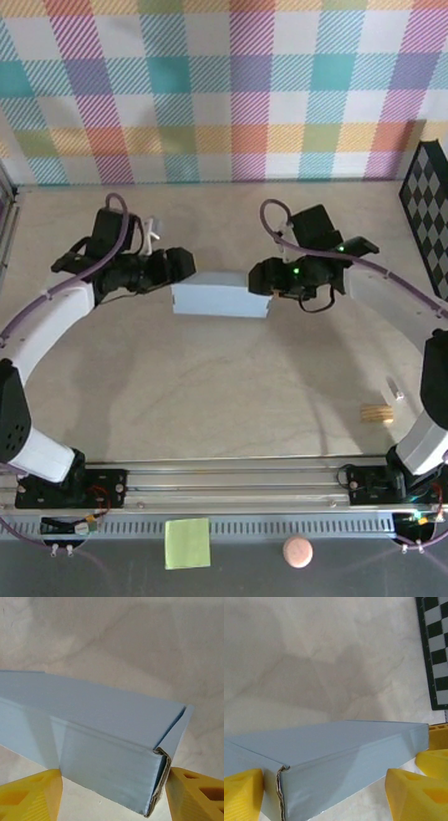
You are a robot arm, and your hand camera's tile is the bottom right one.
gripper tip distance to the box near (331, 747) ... 3.4 centimeters
